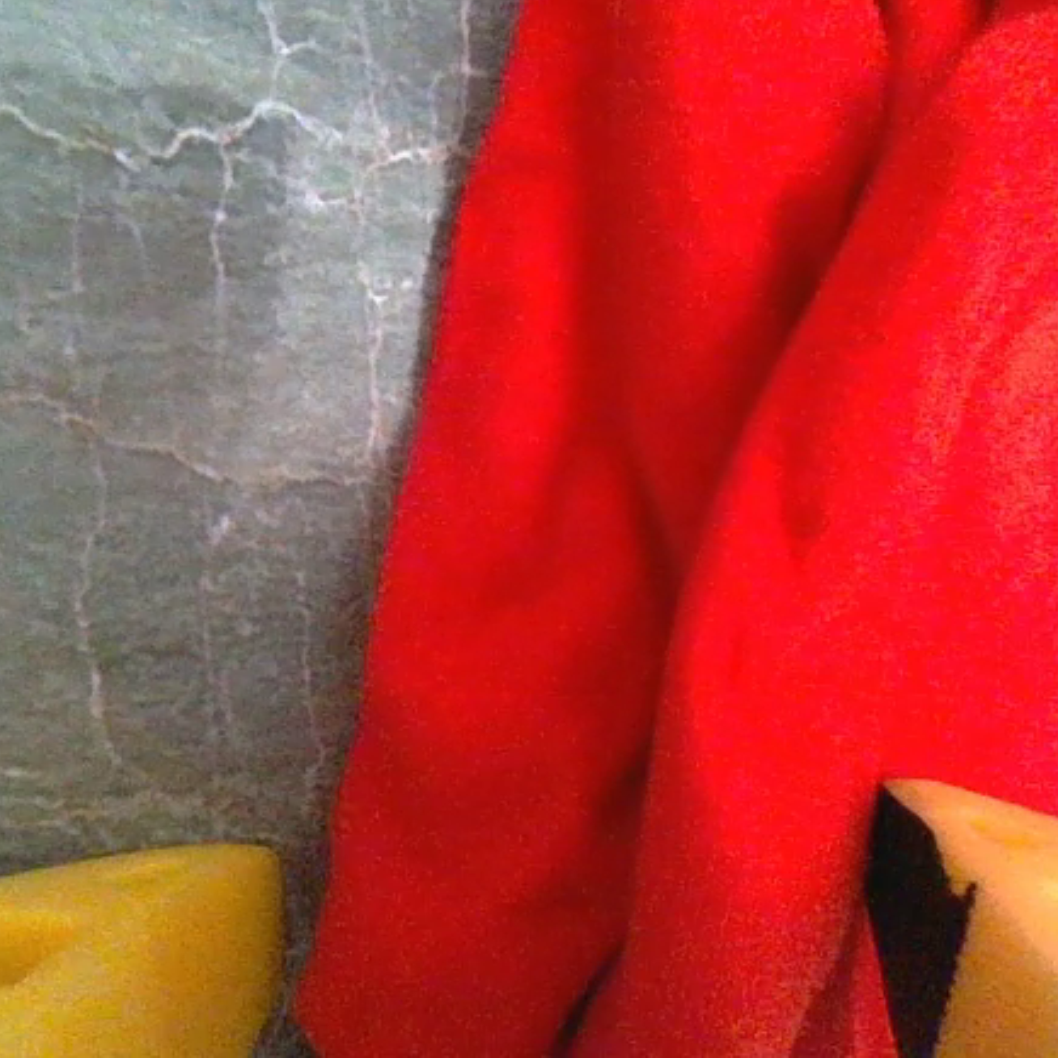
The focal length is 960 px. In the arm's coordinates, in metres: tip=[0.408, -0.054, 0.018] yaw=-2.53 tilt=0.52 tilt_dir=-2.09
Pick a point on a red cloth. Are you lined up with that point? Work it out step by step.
Red cloth: at (879, 428)
Going straight down, the gripper lands at: (558, 831)
Error right in the picture ~ 0.025 m
Error up in the picture ~ 0.040 m
Picture right, in the arm's axes = (cos(yaw), sin(yaw)) = (cos(-2.53), sin(-2.53)) = (-0.819, -0.574)
Picture up, in the arm's axes = (-sin(yaw), cos(yaw)) = (0.574, -0.819)
Move = error right * picture right + error up * picture up = 0.025 * (-0.819, -0.574) + 0.040 * (0.574, -0.819) = (0.002, -0.047) m
New position = tip + move = (0.408, -0.054) + (0.002, -0.047) = (0.410, -0.101) m
Length of the move = sqrt(0.002**2 + (-0.047)**2) = 0.047 m
Lined up (within 0.02 m)? 0.047 >= 0.02, so no
